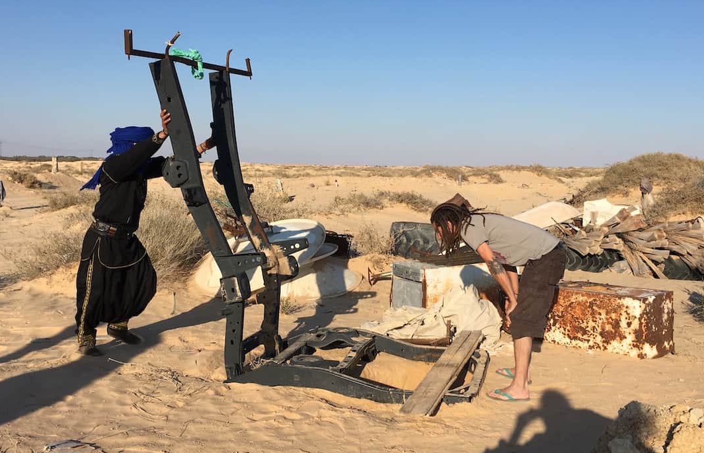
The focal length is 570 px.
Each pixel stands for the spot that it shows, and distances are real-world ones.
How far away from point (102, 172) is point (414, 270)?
131 inches

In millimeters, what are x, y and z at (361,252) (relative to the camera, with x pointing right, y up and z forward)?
(182, -484, 10529)

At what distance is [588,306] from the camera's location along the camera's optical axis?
17.3ft

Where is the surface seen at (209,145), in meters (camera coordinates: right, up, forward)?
(-1.04, 0.59, 4.18)

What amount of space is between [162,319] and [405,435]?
382cm

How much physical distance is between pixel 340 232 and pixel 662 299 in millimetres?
8315

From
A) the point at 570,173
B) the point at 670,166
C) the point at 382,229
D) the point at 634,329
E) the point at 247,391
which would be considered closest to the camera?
the point at 247,391

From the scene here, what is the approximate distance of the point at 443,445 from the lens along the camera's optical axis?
337 centimetres

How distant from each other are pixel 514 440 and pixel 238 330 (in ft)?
6.54

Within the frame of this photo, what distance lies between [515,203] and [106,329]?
66.2ft

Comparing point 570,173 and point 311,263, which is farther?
point 570,173

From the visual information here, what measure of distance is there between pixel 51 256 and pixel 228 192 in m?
4.61

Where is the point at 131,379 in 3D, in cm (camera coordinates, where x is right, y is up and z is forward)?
(-168, -117, 439)

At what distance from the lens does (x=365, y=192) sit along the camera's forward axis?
2361 cm

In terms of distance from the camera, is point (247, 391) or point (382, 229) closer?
point (247, 391)

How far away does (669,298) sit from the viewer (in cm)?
519

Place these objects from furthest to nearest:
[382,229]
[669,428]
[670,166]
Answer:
1. [670,166]
2. [382,229]
3. [669,428]

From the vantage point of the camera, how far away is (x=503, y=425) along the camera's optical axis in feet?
12.2

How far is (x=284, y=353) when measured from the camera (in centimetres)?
446

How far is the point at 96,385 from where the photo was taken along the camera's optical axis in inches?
166

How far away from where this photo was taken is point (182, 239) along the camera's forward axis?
28.0 ft

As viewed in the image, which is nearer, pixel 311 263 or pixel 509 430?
pixel 509 430

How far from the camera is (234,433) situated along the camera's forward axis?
11.5 feet
